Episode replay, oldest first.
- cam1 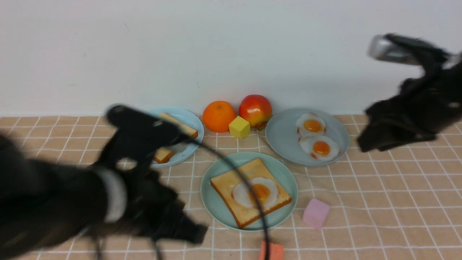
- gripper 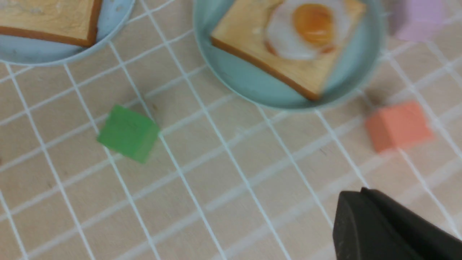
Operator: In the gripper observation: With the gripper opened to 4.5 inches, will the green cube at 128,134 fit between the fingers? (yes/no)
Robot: yes
